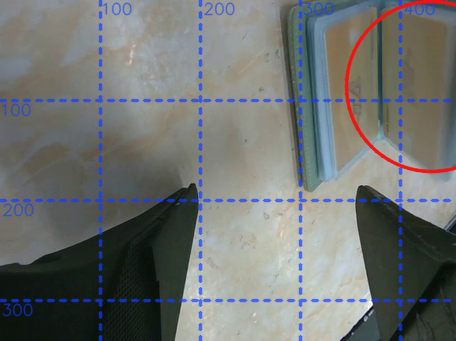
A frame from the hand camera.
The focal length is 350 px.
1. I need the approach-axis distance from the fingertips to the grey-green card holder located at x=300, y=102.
About 0.054 m.
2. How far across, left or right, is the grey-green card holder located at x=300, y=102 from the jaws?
0.013 m to the right.
